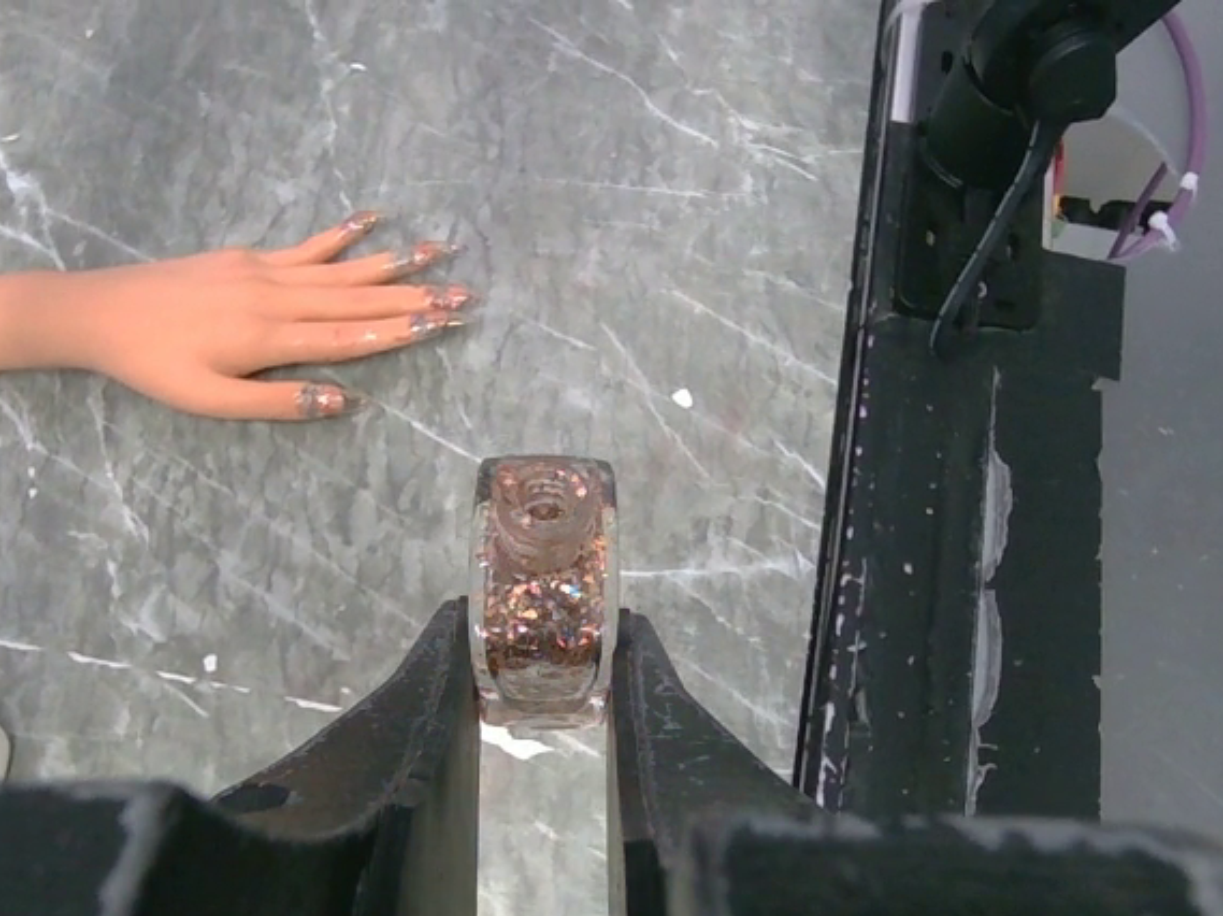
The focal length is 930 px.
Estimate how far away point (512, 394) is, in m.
0.445
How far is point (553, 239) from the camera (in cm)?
47.2
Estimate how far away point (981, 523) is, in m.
0.423
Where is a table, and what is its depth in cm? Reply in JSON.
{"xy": [119, 560], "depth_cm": 41.7}
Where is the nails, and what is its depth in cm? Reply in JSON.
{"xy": [452, 297], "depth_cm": 44.0}
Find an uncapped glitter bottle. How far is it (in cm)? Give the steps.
Pixel: (544, 581)
Edges: (471, 592), (617, 592)
Size in the image = 617 - 471 = 146 px
Actual size ≈ 2.0 cm
Distance from the camera = focal length * actual size / size in the image = 930 * 2.0 / 146 = 12.7 cm
